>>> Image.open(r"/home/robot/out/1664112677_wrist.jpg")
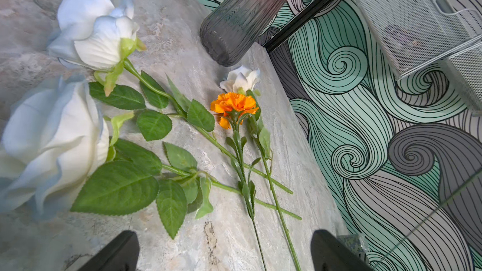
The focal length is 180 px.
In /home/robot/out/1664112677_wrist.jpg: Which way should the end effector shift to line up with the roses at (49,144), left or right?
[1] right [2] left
[2]

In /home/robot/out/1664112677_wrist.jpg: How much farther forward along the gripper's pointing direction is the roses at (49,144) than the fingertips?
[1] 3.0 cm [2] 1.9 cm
[2]

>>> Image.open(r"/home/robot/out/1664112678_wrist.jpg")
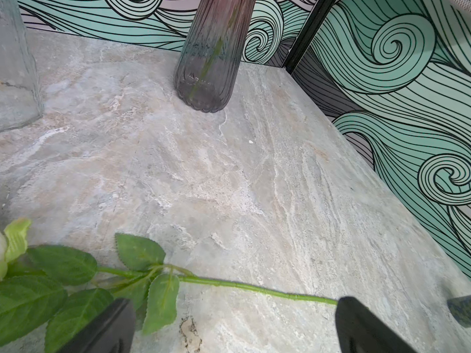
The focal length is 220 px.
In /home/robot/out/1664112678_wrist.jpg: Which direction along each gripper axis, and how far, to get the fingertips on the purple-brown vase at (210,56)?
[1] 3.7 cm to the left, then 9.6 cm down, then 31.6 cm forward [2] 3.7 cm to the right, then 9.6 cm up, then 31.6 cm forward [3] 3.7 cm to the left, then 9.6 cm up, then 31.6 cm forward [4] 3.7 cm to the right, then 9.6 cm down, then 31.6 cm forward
[3]

